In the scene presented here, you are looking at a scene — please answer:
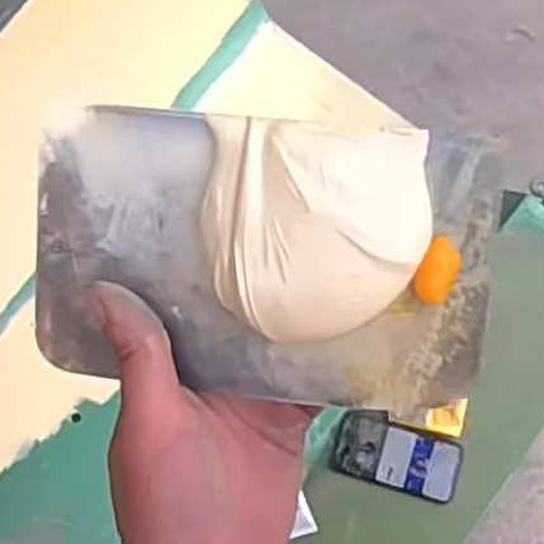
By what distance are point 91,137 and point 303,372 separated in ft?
0.388

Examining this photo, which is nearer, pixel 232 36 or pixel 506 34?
pixel 232 36

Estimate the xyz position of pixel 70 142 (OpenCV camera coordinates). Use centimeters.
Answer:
(-7.5, -4.8, 30.9)

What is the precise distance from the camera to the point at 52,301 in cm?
32.1

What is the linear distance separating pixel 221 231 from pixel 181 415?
0.225 feet

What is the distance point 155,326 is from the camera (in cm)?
30.5

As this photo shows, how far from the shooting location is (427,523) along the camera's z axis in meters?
1.002

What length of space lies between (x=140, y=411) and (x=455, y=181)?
0.141 metres

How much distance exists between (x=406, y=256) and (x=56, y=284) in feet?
0.433

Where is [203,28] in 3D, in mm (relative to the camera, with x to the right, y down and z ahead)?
(-91, -321, 1105)

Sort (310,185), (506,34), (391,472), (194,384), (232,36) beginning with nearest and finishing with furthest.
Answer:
(310,185) < (194,384) < (391,472) < (232,36) < (506,34)

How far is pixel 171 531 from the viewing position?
300 millimetres

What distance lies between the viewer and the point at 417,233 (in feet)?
0.991

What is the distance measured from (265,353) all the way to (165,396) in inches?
1.65

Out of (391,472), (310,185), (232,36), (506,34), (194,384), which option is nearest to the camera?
(310,185)

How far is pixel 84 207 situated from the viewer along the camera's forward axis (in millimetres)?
313

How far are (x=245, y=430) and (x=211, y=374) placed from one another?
3.3 centimetres

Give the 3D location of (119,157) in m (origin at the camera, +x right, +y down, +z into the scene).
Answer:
(-0.056, -0.042, 0.309)

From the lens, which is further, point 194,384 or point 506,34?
point 506,34

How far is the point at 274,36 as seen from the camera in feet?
3.629

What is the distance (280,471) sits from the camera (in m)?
0.347

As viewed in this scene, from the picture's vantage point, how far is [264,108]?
1.092m

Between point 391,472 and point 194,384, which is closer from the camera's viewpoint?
point 194,384
